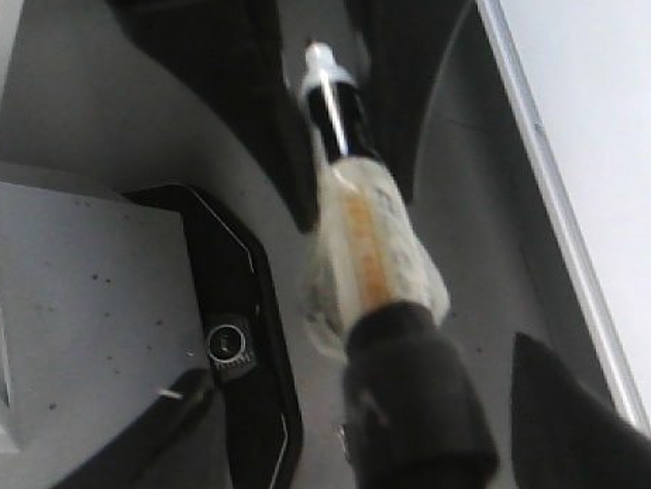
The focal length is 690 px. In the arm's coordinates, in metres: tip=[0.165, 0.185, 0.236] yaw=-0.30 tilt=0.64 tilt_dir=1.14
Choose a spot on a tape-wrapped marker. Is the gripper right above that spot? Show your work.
Tape-wrapped marker: at (364, 245)
Spot straight below the gripper: (377, 418)
Offset right in the image ≈ -0.001 m
Offset up in the image ≈ 0.030 m
Image right, in the arm's axes = (cos(yaw), sin(yaw)) = (cos(-0.30), sin(-0.30)) = (0.955, -0.296)
Image up, in the arm's axes = (-sin(yaw), cos(yaw)) = (0.296, 0.955)
Move = offset right × image right + offset up × image up = -0.001 × (0.955, -0.296) + 0.030 × (0.296, 0.955) = (0.008, 0.029) m
Goal = tip + move = (0.165, 0.185) + (0.008, 0.029) = (0.173, 0.214) m
Length of the move = √(0.008² + 0.029²) = 0.030 m
Lined up (within 0.02 m)? 0.030 ≥ 0.02, so no
